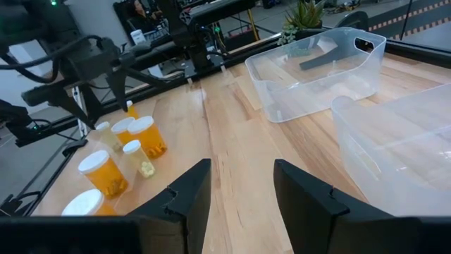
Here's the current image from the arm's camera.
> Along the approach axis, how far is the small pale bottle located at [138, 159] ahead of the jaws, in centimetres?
21.4
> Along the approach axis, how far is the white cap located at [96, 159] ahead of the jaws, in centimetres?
20.0
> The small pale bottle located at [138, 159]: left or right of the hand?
left
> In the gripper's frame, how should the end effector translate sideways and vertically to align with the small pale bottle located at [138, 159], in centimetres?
left by 14.2, down by 11.1
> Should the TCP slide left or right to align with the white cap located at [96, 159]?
left
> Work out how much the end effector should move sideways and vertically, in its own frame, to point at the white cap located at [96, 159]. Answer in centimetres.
left by 19.9, down by 10.5
